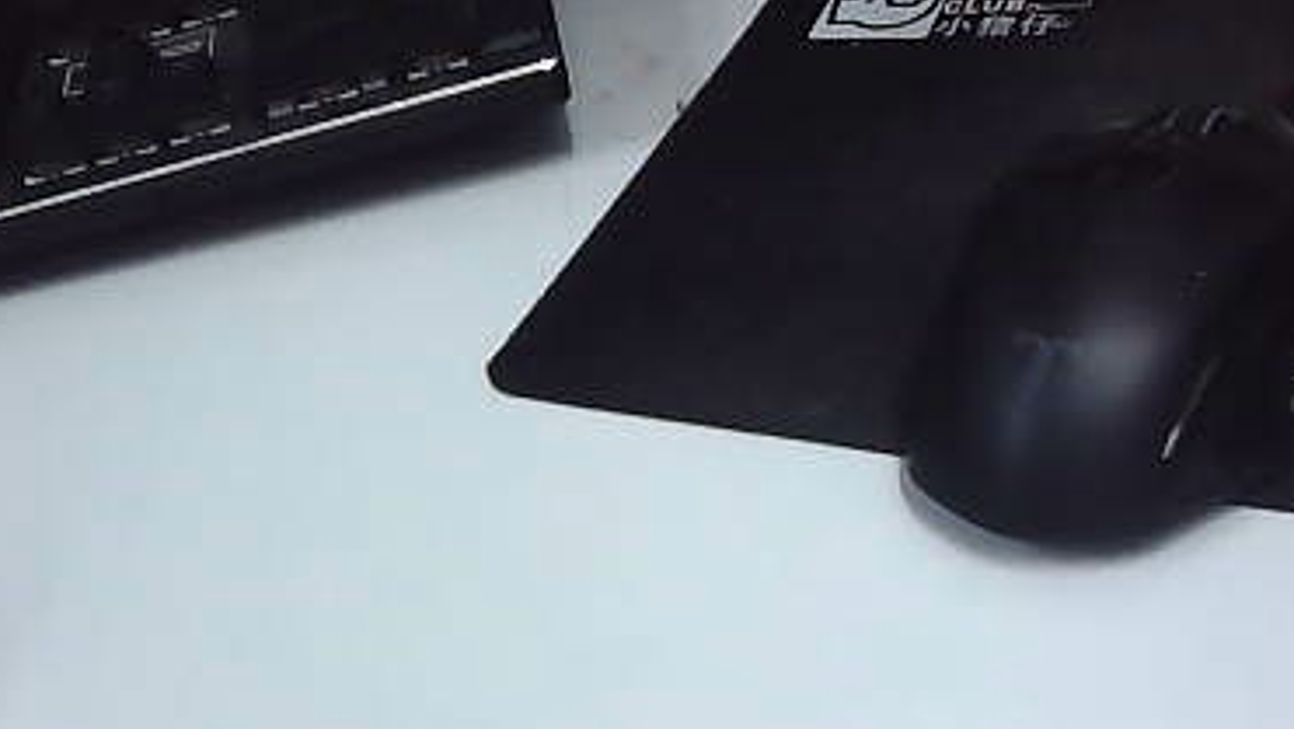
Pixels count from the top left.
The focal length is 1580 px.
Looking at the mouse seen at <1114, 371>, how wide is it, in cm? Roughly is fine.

Approximately 6 cm.

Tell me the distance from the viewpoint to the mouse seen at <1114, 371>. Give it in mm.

Approximately 264 mm.

